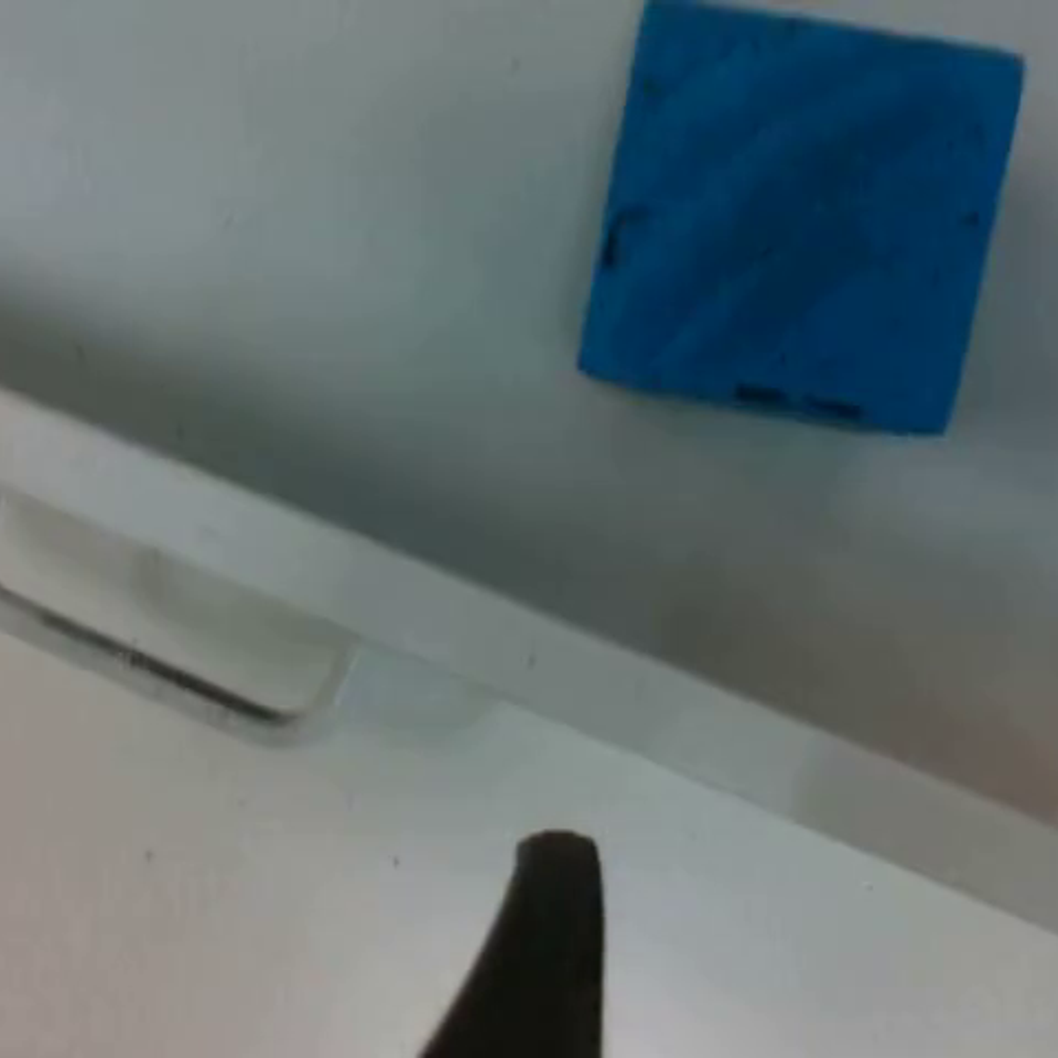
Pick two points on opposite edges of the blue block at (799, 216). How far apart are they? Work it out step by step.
Actual size ~ 5.2 cm
Opposite edges: (609, 181), (988, 252)
Size in pixels = sqrt((988 - 609)**2 + (252 - 181)**2) = 386 px
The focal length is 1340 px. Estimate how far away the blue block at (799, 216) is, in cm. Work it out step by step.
Distance from the camera = focal length * actual size / size in pixels = 1340 * 5.2 / 386 = 18.1 cm
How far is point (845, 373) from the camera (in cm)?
18.4
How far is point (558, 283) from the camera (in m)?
0.235
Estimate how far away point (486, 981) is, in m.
0.091
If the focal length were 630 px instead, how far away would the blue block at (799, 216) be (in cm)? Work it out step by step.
Distance from the camera = focal length * actual size / size in pixels = 630 * 5.2 / 386 = 8.5 cm
